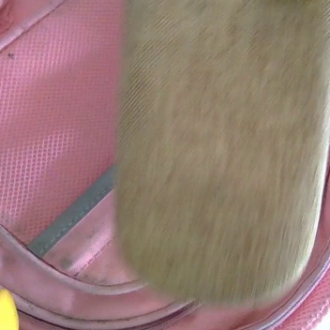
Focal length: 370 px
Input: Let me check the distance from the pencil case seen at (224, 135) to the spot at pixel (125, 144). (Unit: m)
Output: 0.024 meters
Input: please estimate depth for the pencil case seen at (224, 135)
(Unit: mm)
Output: 87 millimeters
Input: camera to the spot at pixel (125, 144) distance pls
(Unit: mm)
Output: 90 millimeters
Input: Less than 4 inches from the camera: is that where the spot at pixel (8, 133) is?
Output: no
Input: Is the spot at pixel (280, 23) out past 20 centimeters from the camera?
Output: no
